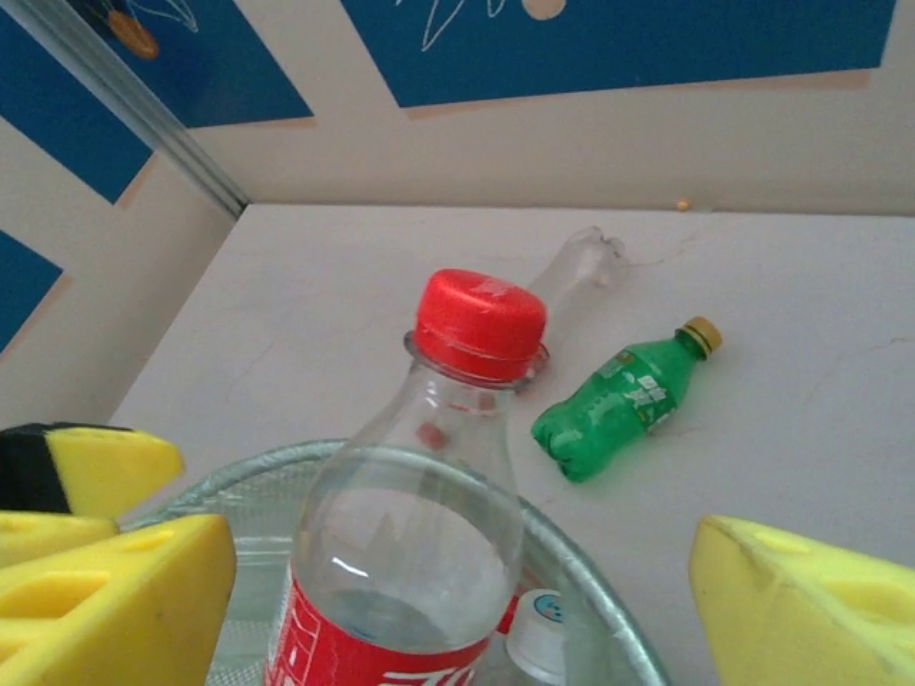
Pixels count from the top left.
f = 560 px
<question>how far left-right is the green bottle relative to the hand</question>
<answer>Probably 13.1 centimeters to the right.</answer>
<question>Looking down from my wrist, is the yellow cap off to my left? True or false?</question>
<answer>false</answer>
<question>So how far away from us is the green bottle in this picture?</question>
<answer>Roughly 40.9 centimeters from the viewpoint.</answer>
